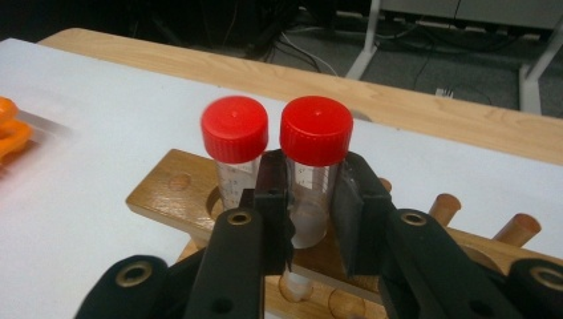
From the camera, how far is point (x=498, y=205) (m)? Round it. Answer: Estimated at 0.21 m.
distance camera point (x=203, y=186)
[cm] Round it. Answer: The camera is 13 cm from point (x=203, y=186).
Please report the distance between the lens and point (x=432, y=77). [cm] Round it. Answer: Roughly 140 cm.
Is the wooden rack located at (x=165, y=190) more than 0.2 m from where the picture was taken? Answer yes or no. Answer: No.
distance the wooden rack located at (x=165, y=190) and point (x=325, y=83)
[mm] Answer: It comes to 281 mm.
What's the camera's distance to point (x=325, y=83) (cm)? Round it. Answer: Looks like 36 cm.
